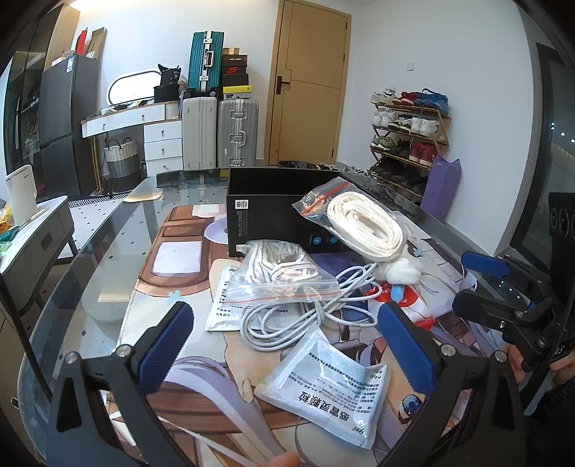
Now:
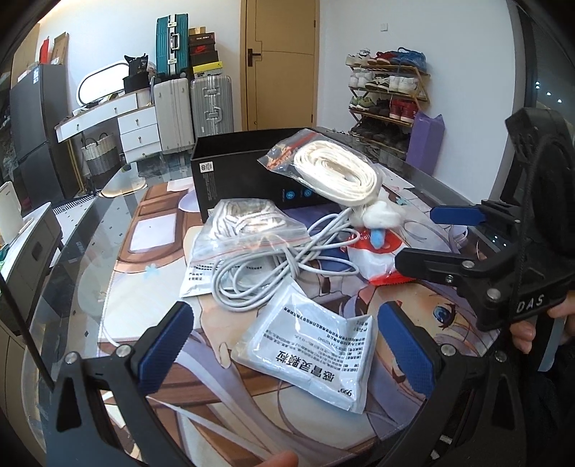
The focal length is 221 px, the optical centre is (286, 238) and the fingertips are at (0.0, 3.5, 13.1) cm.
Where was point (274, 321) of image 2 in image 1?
[299, 364]
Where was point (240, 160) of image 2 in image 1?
[275, 202]
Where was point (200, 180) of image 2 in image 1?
[233, 216]
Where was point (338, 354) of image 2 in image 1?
[353, 397]
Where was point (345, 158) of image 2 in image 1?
[376, 213]
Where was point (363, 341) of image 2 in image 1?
[376, 387]
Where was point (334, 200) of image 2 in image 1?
[361, 253]
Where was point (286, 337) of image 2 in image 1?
[309, 379]
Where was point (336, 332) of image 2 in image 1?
[354, 378]
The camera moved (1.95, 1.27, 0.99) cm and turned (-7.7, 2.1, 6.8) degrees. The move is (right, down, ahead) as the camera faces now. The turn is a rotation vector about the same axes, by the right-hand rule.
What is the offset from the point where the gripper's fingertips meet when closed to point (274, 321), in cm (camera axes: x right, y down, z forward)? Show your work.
In image 1: (299, 364)
Lens distortion: too large to triangulate
Estimated depth ≈ 12.9 cm
Right of the camera ≈ -0.7 cm
Down from the camera ≈ 5.1 cm
Offset = (right, down, depth) - fingertips = (-0.7, 5.1, 12.9) - (0.0, 3.5, 13.1) = (-0.7, 1.6, -0.2) cm
Between the fingers? maybe
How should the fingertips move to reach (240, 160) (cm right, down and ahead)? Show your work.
In image 1: (275, 202)
Lens distortion: too large to triangulate
Estimated depth ≈ 20.2 cm
Right of the camera ≈ -4.4 cm
Down from the camera ≈ -7.6 cm
Offset = (right, down, depth) - fingertips = (-4.4, -7.6, 20.2) - (0.0, 3.5, 13.1) = (-4.4, -11.1, 7.1) cm
Between the fingers? no
